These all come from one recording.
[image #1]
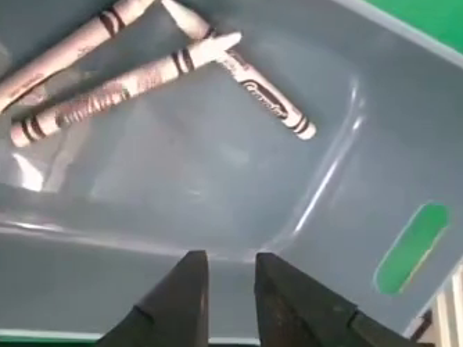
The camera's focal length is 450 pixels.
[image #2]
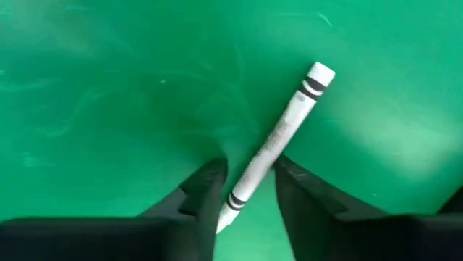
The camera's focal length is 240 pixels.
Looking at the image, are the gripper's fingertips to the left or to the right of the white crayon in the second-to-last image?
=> Right.
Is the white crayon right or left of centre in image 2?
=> Right.
